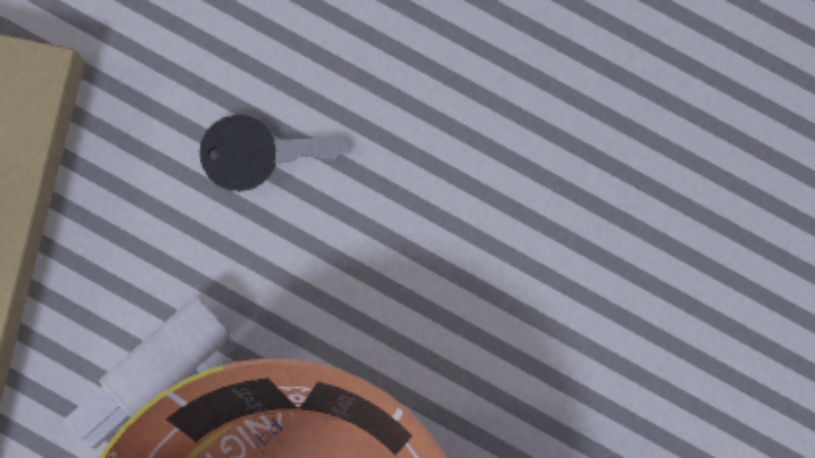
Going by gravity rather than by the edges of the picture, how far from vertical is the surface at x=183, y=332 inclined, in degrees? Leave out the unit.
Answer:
88
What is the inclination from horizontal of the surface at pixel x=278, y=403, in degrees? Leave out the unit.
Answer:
68
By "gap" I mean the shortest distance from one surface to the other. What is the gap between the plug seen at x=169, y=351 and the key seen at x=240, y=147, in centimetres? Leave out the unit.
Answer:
3.5
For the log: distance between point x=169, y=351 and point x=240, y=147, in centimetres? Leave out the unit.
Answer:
6.6
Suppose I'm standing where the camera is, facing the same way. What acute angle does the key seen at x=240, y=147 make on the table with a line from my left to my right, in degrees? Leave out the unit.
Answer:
20
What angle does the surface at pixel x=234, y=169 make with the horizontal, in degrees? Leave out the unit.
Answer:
0
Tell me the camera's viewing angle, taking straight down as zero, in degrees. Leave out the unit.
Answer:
10
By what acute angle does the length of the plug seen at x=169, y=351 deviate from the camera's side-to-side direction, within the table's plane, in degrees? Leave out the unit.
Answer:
42
